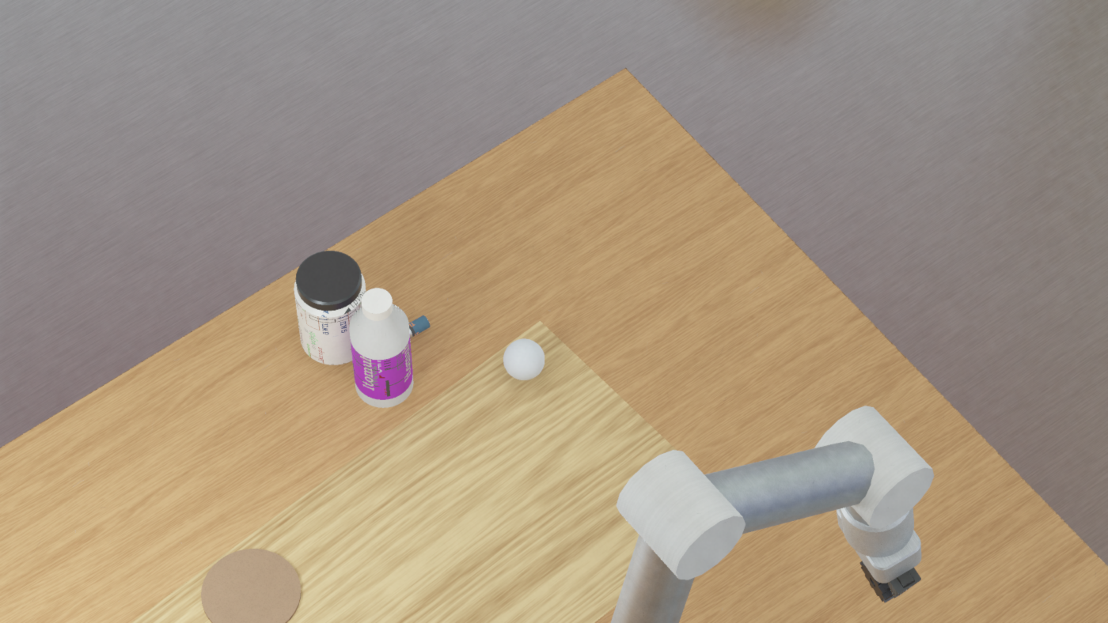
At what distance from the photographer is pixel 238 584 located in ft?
10.795

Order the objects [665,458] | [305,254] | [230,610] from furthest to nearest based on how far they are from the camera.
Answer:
[305,254]
[230,610]
[665,458]

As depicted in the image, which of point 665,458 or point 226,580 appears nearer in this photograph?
point 665,458

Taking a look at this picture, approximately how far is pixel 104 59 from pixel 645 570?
84.32 inches

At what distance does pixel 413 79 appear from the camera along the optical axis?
15.340ft

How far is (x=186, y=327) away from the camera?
4.451 m

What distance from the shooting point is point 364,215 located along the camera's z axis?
454.9 centimetres

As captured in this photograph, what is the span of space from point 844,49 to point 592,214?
1.248 metres

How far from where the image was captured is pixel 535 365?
133.67 inches

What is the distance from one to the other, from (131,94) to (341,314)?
1.395 meters

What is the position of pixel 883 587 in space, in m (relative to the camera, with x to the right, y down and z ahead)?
(0.305, 0.255, 3.114)

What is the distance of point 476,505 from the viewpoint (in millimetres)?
3342

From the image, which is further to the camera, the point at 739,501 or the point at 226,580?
the point at 226,580

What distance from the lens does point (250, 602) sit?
3.279 m

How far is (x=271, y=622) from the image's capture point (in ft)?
10.719

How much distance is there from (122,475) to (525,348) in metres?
0.423

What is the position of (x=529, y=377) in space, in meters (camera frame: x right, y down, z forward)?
(-0.024, 0.067, 3.402)
